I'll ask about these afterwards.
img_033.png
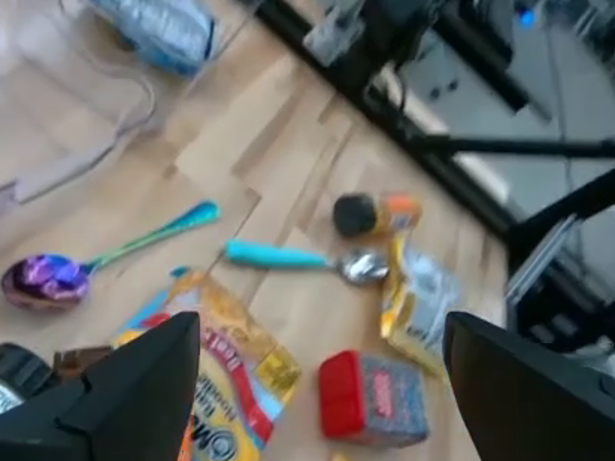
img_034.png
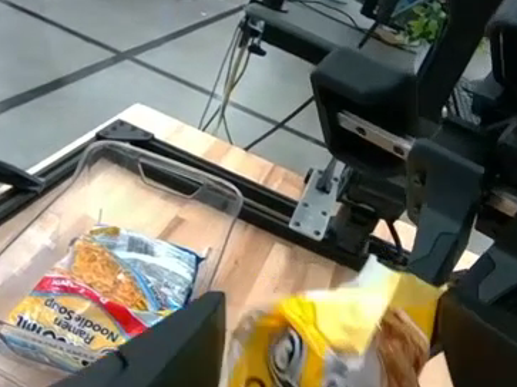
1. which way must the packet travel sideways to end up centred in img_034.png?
right
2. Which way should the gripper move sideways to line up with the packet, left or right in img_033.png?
right
